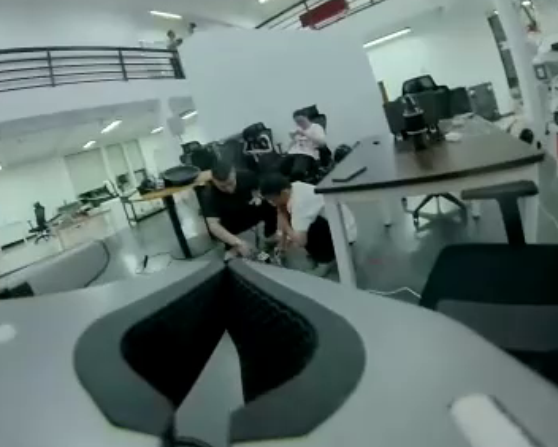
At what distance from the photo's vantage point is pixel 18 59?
6.007 feet

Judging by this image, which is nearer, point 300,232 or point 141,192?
point 300,232

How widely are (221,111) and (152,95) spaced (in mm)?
1507

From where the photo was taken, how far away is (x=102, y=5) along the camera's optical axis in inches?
115.53

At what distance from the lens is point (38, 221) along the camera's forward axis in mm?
5159

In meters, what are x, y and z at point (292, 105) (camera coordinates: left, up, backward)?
(-0.288, 1.977, -3.773)

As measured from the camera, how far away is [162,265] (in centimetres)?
231.2

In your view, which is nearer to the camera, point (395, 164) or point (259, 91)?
point (395, 164)

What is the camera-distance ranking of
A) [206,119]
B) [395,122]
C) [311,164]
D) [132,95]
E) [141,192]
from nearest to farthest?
[395,122] < [141,192] < [311,164] < [132,95] < [206,119]

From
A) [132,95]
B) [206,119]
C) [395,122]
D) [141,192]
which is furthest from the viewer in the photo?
[206,119]

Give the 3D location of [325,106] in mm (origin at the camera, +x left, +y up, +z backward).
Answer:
(-824, 1835, -3604)

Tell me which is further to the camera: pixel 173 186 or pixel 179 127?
pixel 179 127

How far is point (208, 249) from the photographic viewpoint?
246.9 centimetres

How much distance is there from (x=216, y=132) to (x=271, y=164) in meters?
1.839

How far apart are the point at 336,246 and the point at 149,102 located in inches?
191.77

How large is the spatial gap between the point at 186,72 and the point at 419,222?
5.318 metres

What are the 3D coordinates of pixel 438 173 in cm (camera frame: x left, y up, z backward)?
(-51.8, 12.9, -72.4)

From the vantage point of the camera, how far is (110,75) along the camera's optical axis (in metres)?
3.354

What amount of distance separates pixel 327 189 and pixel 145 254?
2.547 m

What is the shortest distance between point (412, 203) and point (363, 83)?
2.198m

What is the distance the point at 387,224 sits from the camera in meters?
2.011

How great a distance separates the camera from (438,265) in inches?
30.16

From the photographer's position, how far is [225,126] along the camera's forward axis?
4540mm
